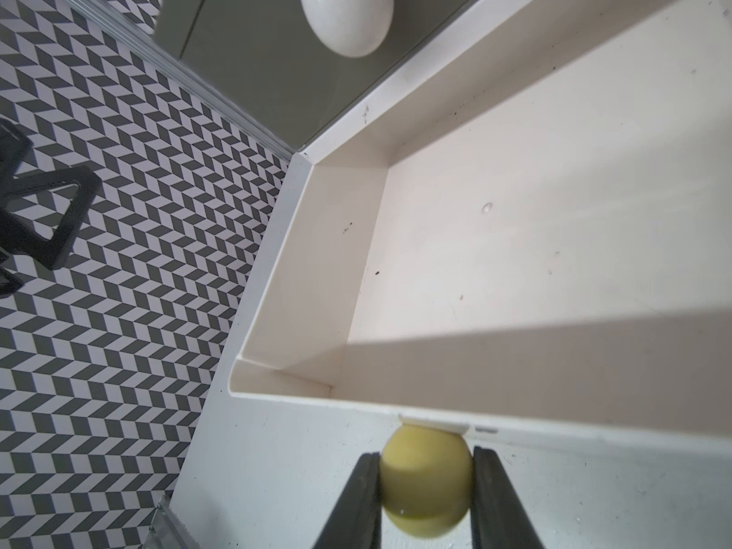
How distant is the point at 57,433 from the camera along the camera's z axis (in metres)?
0.51

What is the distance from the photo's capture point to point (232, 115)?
2.425 feet

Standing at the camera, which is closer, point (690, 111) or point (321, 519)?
point (690, 111)

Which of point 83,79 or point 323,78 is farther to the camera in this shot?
point 83,79

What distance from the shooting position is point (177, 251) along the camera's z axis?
63.7 centimetres

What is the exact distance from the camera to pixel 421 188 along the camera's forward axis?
0.612ft

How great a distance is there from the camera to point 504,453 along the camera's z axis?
0.17m

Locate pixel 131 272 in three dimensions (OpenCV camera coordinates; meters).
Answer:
(-0.398, 0.000, 0.591)

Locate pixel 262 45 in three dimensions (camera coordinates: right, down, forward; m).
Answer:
(-0.040, -0.086, 0.134)

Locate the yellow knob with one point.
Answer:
[423, 494]

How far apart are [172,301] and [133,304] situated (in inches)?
2.16

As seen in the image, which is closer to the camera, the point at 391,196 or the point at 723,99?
the point at 723,99

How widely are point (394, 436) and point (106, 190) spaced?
0.69 m

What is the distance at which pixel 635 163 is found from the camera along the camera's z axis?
0.10 m

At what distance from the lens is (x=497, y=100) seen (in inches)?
6.16

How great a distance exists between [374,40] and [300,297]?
11.8 centimetres

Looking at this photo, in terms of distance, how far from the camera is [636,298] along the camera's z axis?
0.297ft

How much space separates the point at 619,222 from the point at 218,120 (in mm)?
807
